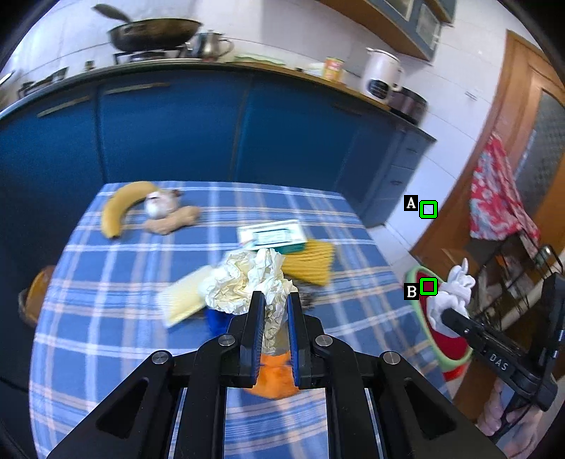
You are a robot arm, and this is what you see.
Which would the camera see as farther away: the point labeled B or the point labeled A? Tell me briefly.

the point labeled A

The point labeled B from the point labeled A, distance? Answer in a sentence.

That's roughly 1062 mm.

